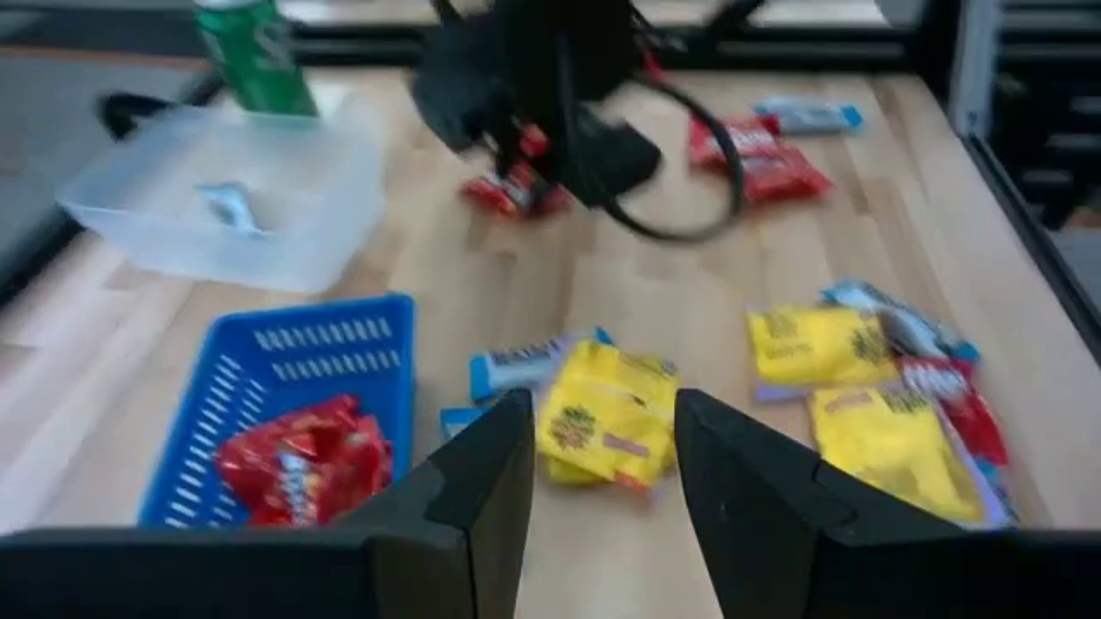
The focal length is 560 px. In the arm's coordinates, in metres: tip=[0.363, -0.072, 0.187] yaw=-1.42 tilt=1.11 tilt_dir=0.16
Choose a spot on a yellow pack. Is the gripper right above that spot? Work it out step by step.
Yellow pack: at (601, 413)
Spot straight below the gripper: below the picture
Offset right in the picture ≈ 0.010 m
Offset up in the picture ≈ 0.102 m
Picture right, in the arm's axes = (cos(yaw), sin(yaw)) = (cos(-1.42), sin(-1.42)) = (0.150, -0.989)
Picture up, in the arm's axes = (-sin(yaw), cos(yaw)) = (0.989, 0.150)
Move = offset right × picture right + offset up × picture up = 0.010 × (0.150, -0.989) + 0.102 × (0.989, 0.150) = (0.102, 0.005) m
Target = tip + move = (0.363, -0.072) + (0.102, 0.005) = (0.465, -0.067) m
Length of the move = √(0.102² + 0.005²) = 0.102 m
Lined up (within 0.02 m)? 0.102 ≥ 0.02, so no
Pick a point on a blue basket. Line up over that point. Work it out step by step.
Blue basket: at (338, 337)
Spot straight below the gripper: below the picture
Offset right in the picture ≈ -0.139 m
Offset up in the picture ≈ 0.151 m
Picture right, in the arm's axes = (cos(yaw), sin(yaw)) = (cos(-1.42), sin(-1.42)) = (0.150, -0.989)
Picture up, in the arm's axes = (-sin(yaw), cos(yaw)) = (0.989, 0.150)
Move = offset right × picture right + offset up × picture up = -0.139 × (0.150, -0.989) + 0.151 × (0.989, 0.150) = (0.128, 0.160) m
Target = tip + move = (0.363, -0.072) + (0.128, 0.160) = (0.491, 0.088) m
Length of the move = √(0.128² + 0.160²) = 0.205 m
Already lined up (within 0.02 m)? 0.205 ≥ 0.02, so no
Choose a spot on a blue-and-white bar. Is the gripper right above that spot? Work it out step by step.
Blue-and-white bar: at (527, 360)
Spot straight below the gripper: below the picture
Offset right in the picture ≈ -0.030 m
Offset up in the picture ≈ 0.149 m
Picture right, in the arm's axes = (cos(yaw), sin(yaw)) = (cos(-1.42), sin(-1.42)) = (0.150, -0.989)
Picture up, in the arm's axes = (-sin(yaw), cos(yaw)) = (0.989, 0.150)
Move = offset right × picture right + offset up × picture up = -0.030 × (0.150, -0.989) + 0.149 × (0.989, 0.150) = (0.143, 0.052) m
Target = tip + move = (0.363, -0.072) + (0.143, 0.052) = (0.506, -0.020) m
Length of the move = √(0.143² + 0.052²) = 0.152 m
Lined up (within 0.02 m)? 0.152 ≥ 0.02, so no
